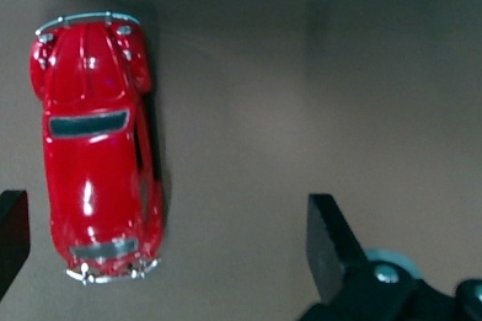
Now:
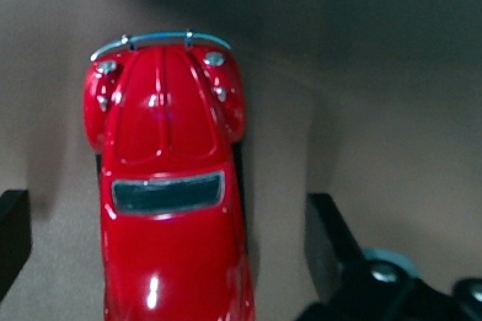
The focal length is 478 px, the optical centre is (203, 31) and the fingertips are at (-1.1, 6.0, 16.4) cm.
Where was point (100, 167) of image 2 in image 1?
[42, 111]
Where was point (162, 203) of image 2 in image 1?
[84, 130]
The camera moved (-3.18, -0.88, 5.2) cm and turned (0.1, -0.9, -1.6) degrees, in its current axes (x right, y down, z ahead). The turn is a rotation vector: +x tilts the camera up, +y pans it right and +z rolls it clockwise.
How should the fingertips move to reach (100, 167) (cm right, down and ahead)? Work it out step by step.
In image 1: (42, 111)
Lens distortion: small
Corrected for the turn = (42, 111) rotated by (-0.1, 0.9, 1.6) degrees = (48, 107)
Disparity in y = 107 − 167 = -60 px
Pixels from centre = 107 − 31 = 76 px
Depth = (focal length × move down − pixels from centre × move ahead) ÷ disparity = (478 × (-0.88) − 76 × 5.2) ÷ (-60) = (-420.64 − 395.2) ÷ (-60) = -815.84 ÷ (-60) = 13.6 cm
Right of the camera = (x − centre x) × depth ÷ focal length = (100 − 203) × 13.6 ÷ 478 = -2.9 cm
Down from the camera = (y − centre y) × depth ÷ focal length = (167 − 31) × 13.6 ÷ 478 = 3.9 cm
Offset = (right, down, depth) − fingertips = (-2.9, 3.9, 13.6) − (-1.1, 6.0, 16.4) = (-1.8, -2.1, -2.8) cm
Between the fingers? no
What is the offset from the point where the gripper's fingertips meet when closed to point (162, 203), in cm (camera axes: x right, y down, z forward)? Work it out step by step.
In image 1: (84, 130)
Lens distortion: small
Corrected for the turn = (84, 130) rotated by (-0.1, 0.9, 1.6) degrees = (89, 127)
Disparity in y = 127 − 203 = -76 px
Pixels from centre = 127 − 31 = 96 px
Depth = (focal length × move down − pixels from centre × move ahead) ÷ disparity = (478 × (-0.88) − 96 × 5.2) ÷ (-76) = (-420.64 − 499.2) ÷ (-76) = -919.84 ÷ (-76) = 12.1 cm
Right of the camera = (x − centre x) × depth ÷ focal length = (162 − 203) × 12.1 ÷ 478 = -1.0 cm
Down from the camera = (y − centre y) × depth ÷ focal length = (203 − 31) × 12.1 ÷ 478 = 4.4 cm
Offset = (right, down, depth) − fingertips = (-1.0, 4.4, 12.1) − (-1.1, 6.0, 16.4) = (0.1, -1.6, -4.3) cm
Between the fingers? no
